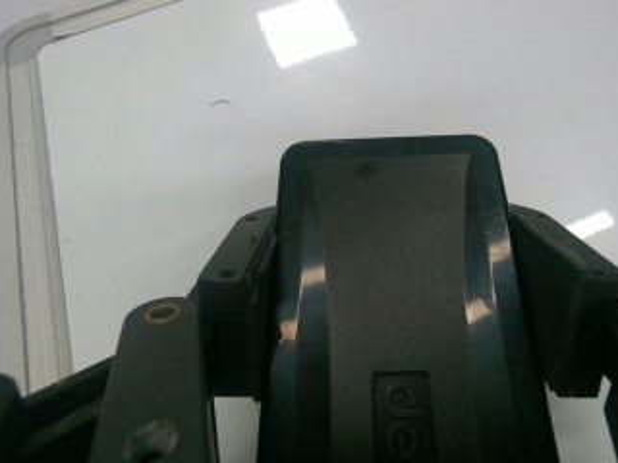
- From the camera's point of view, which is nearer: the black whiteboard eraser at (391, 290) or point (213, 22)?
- the black whiteboard eraser at (391, 290)
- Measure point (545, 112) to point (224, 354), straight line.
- 0.128 m
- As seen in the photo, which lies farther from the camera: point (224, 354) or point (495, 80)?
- point (495, 80)
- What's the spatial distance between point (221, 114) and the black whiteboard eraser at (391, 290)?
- 0.103 m
